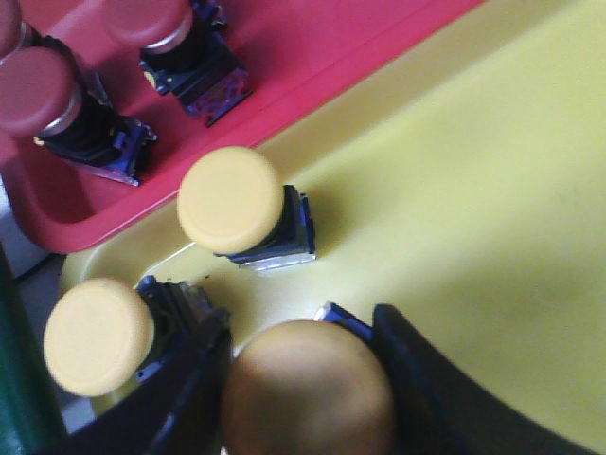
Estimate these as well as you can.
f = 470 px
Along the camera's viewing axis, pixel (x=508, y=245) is 210 mm out.
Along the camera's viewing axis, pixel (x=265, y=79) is 253 mm out.
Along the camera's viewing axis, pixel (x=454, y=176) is 222 mm out.
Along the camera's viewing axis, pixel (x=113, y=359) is 153 mm out.
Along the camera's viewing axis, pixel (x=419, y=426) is 77 mm out.
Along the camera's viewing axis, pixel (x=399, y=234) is 221 mm out.
